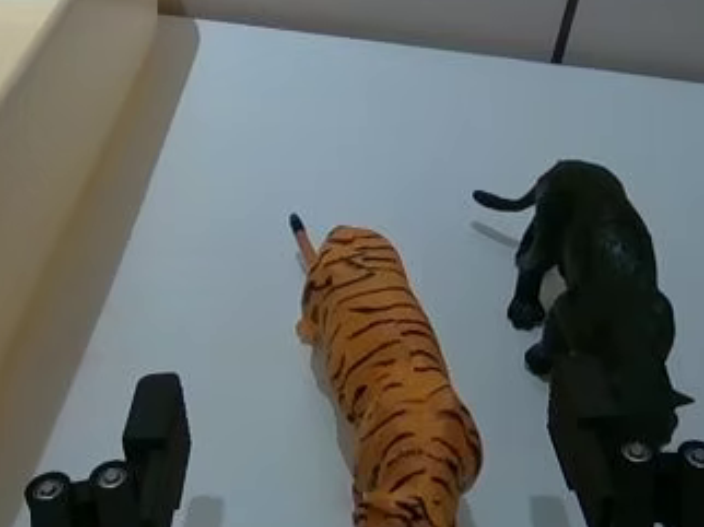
Is the gap between the camera and pixel (156, 206) smaller than 30 inches? Answer yes or no.

Yes.

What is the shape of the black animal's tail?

It is thin and curved, with a rounded tip.

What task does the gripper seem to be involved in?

It seems to be reaching down to pick up a toy animal.

whats closer to the camera the orange striped tiger at (385, 388) or pixel (381, 193)

The orange striped tiger at (385, 388).

need distance the orange striped tiger at (385, 388) to the black panther at (604, 283)
Measure in inches.

Approximately 2.5 inches.

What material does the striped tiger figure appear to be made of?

Plastic or rubber

